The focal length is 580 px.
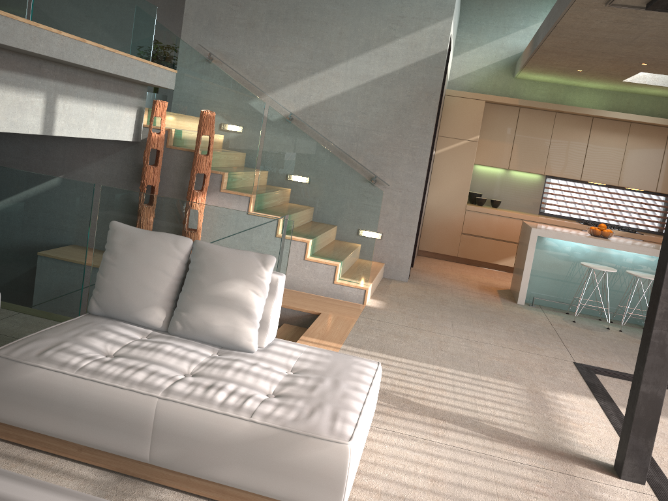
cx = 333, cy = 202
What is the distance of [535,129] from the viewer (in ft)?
28.4

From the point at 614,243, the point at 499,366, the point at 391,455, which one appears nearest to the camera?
the point at 391,455

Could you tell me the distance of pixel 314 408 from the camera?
235 cm

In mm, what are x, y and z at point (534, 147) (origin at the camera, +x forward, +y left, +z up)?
(8679, -3020, 828)

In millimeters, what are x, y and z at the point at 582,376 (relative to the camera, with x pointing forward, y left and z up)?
(4500, -1938, -1363)

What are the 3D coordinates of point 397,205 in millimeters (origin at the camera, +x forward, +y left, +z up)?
(6872, -758, -36)

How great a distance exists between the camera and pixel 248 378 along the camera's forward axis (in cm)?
255

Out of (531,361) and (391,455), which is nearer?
(391,455)

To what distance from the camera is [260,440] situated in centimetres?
219

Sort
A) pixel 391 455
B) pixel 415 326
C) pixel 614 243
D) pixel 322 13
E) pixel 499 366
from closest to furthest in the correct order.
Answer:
pixel 391 455
pixel 499 366
pixel 415 326
pixel 614 243
pixel 322 13

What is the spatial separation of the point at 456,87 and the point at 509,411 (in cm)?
648

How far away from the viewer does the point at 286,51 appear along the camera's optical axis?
7.02 meters

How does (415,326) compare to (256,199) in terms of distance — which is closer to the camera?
(415,326)

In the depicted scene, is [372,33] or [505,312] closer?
[505,312]

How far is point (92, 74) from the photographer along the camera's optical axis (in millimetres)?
4983

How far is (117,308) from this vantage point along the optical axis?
2984mm

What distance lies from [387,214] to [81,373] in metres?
4.88

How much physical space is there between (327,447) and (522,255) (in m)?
5.27

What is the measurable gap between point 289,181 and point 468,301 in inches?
95.9

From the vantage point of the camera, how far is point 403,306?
5740 mm

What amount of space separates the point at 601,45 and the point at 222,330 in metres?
5.22

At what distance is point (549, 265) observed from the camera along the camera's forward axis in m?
6.74

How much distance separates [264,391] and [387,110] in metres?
4.82
